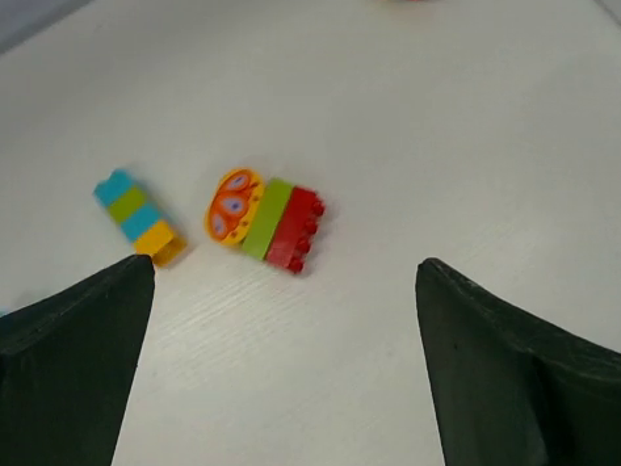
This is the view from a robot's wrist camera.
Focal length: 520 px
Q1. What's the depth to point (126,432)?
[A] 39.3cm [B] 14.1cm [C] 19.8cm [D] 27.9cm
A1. A

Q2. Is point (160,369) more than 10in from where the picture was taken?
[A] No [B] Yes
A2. B

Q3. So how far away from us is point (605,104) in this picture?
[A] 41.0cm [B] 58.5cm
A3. A

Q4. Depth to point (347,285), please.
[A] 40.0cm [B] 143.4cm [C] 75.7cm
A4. A

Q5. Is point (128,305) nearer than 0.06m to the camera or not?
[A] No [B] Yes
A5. A

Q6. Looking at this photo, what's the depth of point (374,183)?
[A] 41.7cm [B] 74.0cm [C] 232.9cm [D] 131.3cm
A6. A

